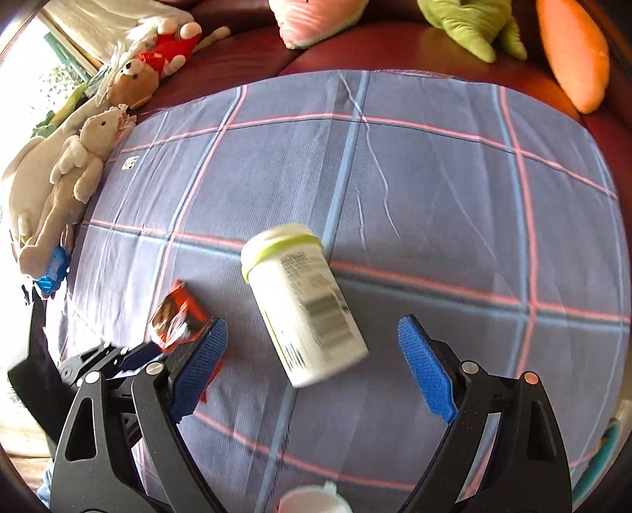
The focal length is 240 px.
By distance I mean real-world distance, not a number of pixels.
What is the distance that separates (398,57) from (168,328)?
0.511 m

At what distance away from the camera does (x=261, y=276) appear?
0.443 feet

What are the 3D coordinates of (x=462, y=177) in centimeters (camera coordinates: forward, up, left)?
(17.0, 6.5, -12.7)

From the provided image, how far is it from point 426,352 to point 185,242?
232 mm

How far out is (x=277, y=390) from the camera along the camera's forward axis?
6.36 inches

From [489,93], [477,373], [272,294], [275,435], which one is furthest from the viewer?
[489,93]

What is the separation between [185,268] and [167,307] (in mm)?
50

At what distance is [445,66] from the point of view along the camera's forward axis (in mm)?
261

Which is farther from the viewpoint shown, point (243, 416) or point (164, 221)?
point (164, 221)

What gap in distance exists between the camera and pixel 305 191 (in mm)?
202

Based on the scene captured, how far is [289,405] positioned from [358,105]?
0.936 feet

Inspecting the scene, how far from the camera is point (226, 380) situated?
0.174 metres

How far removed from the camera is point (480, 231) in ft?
0.508

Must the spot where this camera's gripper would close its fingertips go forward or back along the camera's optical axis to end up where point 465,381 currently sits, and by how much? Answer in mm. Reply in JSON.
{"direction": "back", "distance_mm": 67}

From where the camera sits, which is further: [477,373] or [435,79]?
[435,79]

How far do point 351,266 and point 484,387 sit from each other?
12.7 centimetres

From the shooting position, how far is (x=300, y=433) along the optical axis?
0.484ft

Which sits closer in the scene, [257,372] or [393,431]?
[393,431]

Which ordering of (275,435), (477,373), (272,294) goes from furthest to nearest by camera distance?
(275,435) → (272,294) → (477,373)

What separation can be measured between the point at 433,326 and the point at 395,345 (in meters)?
0.030

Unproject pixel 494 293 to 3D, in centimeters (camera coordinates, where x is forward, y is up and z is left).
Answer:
(14.0, -2.9, -13.3)

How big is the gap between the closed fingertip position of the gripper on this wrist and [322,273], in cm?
2.7

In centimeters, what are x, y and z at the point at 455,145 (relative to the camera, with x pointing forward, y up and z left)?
(17.9, 10.0, -13.2)

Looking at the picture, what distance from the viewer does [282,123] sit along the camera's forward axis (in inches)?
9.31

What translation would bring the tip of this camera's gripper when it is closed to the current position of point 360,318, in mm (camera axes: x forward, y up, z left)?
(34, -8, -32)

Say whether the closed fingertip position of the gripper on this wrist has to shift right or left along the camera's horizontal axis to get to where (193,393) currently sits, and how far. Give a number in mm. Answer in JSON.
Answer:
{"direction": "left", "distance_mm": 46}

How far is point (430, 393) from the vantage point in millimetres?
71
